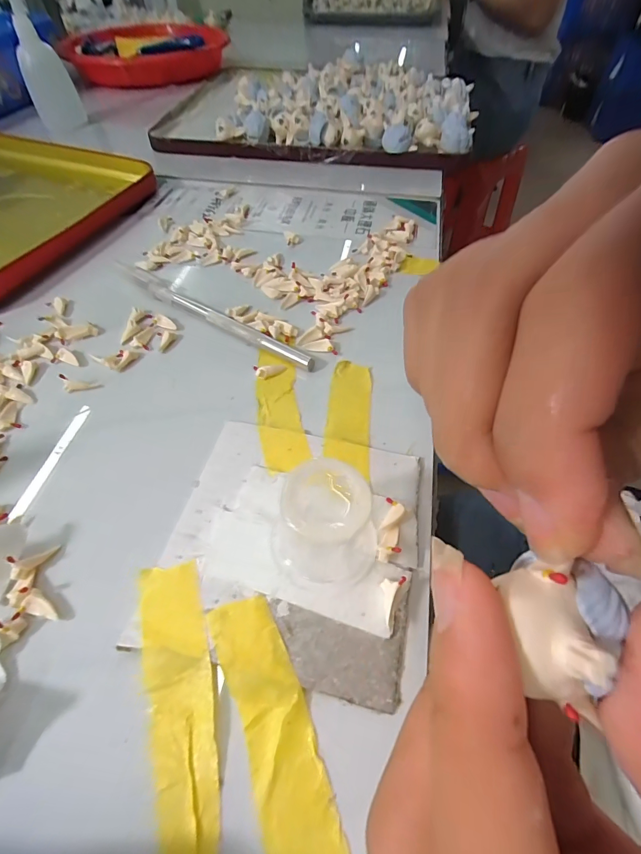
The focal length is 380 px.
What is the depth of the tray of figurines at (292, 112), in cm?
40.1
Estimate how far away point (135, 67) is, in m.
0.514
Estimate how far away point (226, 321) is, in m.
0.216
